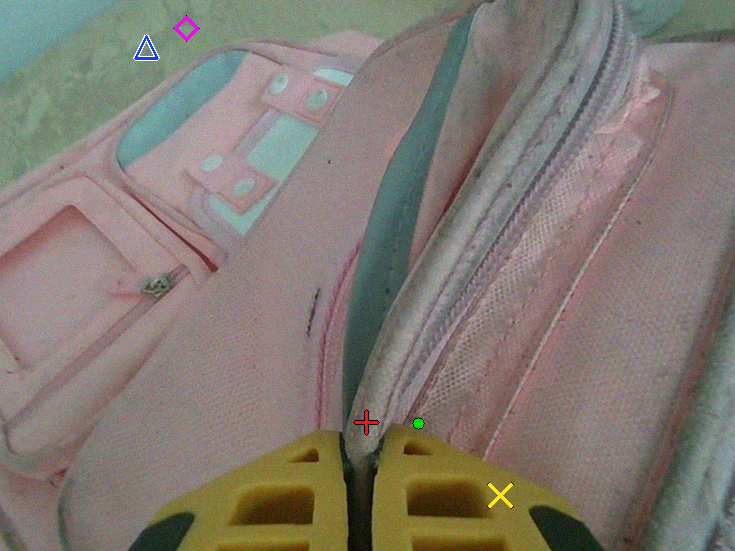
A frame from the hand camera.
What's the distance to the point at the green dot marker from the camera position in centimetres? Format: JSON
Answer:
{"estimate_cm": 9.8}
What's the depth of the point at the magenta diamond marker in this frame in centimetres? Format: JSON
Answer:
{"estimate_cm": 43.6}
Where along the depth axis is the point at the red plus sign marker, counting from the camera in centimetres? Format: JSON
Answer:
{"estimate_cm": 8.2}
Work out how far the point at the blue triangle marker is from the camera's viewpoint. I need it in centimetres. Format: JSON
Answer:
{"estimate_cm": 42.7}
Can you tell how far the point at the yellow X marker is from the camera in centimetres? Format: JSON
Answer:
{"estimate_cm": 6.6}
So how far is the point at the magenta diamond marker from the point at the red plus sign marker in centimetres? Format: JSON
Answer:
{"estimate_cm": 46.1}
